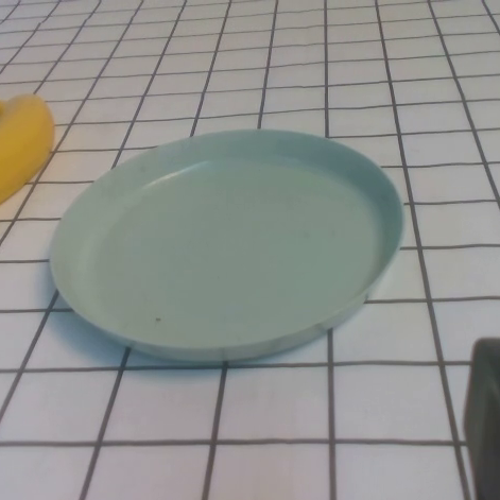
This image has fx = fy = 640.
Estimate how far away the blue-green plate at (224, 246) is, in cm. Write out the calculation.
True size ≈ 18.6 cm
Edges: (51, 262), (401, 230)
Size in pixels = √((401 - 51)² + (262 - 230)²) = 351 px
Distance from the camera = focal length · true size / size in pixels = 640 · 18.6 / 351 = 33.9 cm
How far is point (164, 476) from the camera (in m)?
0.26
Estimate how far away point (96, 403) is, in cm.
29.2
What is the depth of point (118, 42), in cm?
59.9
